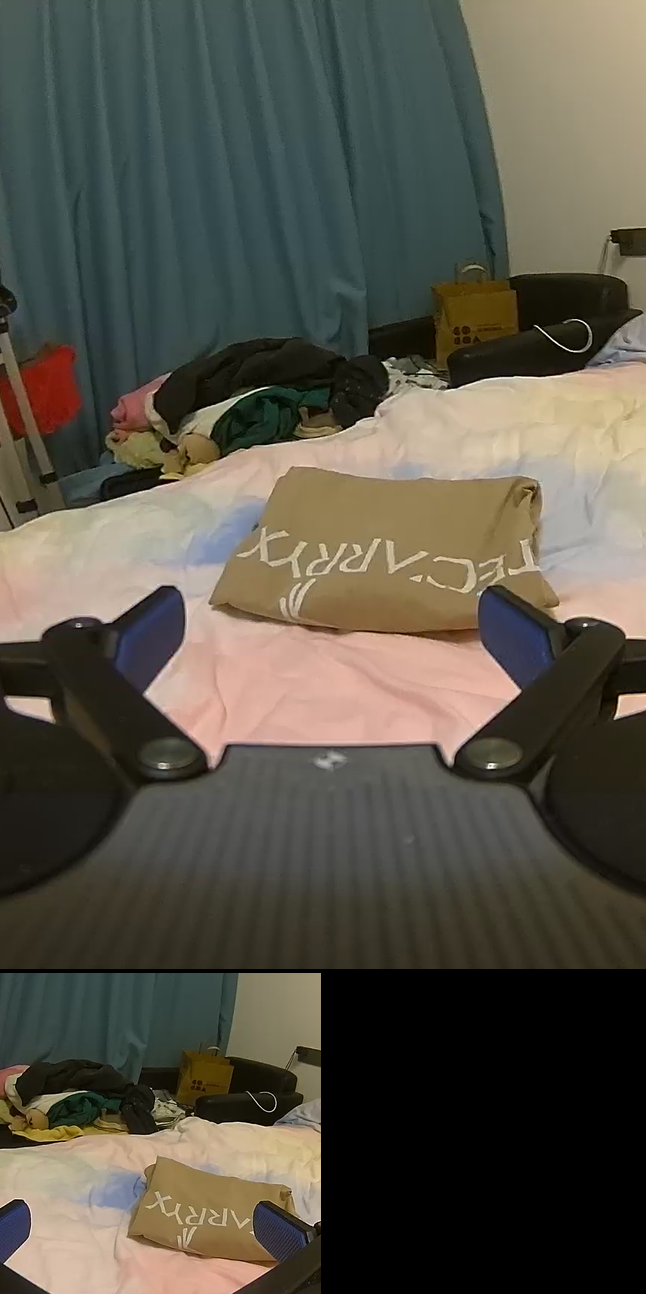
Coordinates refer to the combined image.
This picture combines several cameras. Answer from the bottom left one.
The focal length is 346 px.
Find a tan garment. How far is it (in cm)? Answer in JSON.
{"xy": [200, 1214], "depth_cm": 56.8}
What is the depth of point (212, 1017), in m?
2.300
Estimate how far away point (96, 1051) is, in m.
1.946
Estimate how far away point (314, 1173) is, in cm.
86.2
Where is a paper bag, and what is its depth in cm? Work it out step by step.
Position in the image: (205, 1080)
Endpoints: (179, 1076), (230, 1083)
Size in pixels = √((230 - 179)² + (1083 - 1076)²) = 51 px
Physical size ≈ 31.1 cm
Distance from the camera = focal length × physical size / size in pixels = 346 × 31.1 / 51 = 211.0 cm
